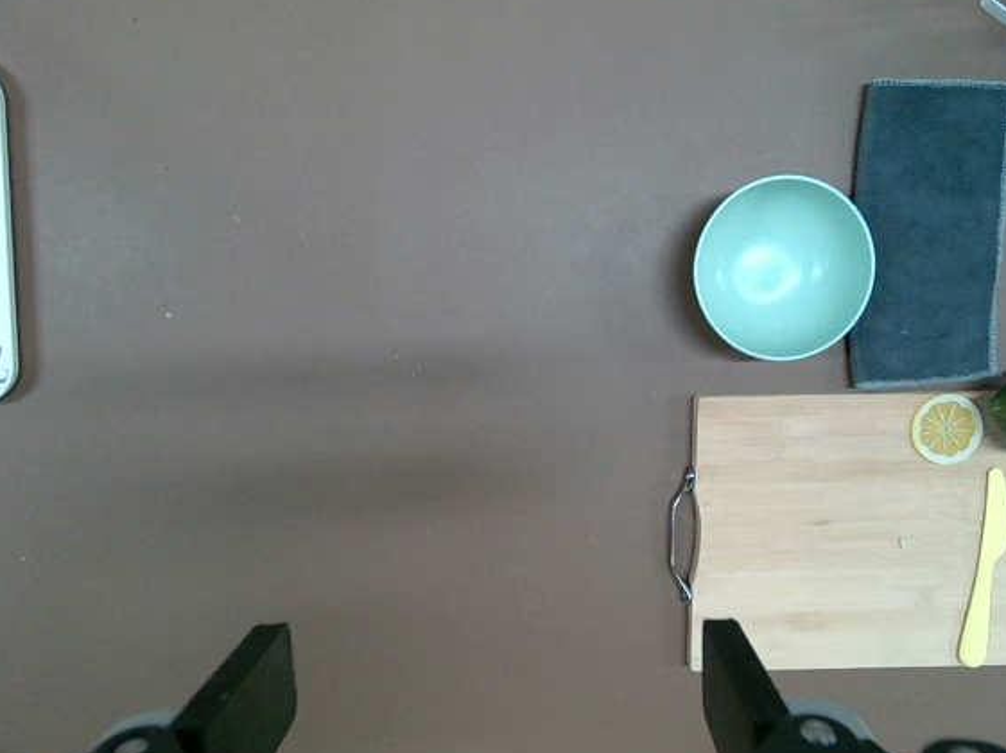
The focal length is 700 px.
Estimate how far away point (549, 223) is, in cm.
54.4
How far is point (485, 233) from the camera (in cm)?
54.4
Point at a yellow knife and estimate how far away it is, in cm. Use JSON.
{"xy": [997, 515], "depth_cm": 57.1}
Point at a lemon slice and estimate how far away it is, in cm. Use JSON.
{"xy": [945, 422], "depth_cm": 55.8}
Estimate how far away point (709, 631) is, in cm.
14.4
